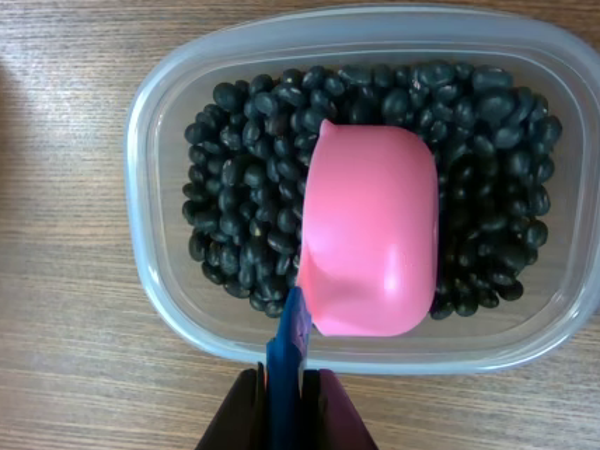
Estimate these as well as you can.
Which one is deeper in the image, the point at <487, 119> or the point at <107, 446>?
The point at <107, 446>
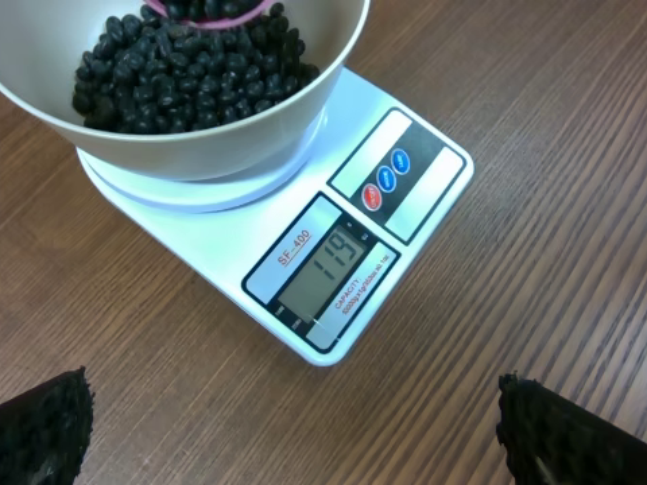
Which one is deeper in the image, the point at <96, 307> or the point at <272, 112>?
The point at <96, 307>
